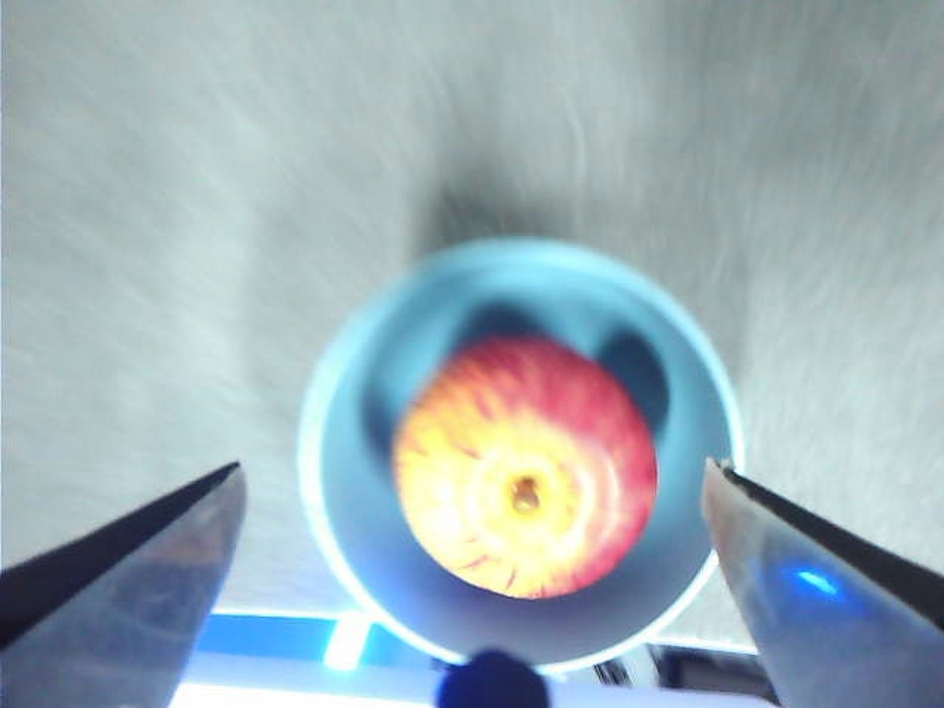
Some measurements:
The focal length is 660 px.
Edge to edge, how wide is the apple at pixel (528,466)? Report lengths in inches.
2.9 inches
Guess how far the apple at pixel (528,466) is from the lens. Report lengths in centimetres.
18.0 centimetres
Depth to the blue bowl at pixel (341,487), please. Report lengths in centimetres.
20.1 centimetres
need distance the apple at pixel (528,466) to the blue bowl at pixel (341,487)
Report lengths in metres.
0.060 metres
